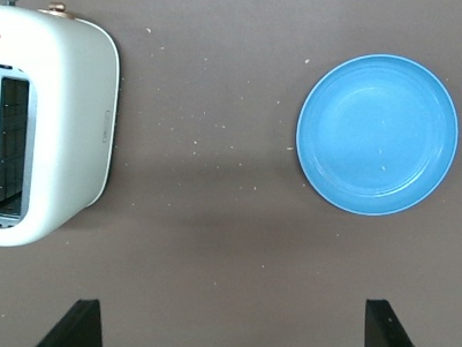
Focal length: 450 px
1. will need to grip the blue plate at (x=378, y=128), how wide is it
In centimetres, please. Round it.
about 20 cm
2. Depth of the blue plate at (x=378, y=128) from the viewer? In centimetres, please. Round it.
about 56 cm
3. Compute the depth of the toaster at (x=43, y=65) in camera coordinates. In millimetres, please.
about 389 mm
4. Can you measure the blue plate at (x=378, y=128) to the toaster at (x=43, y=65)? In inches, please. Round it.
about 15 in
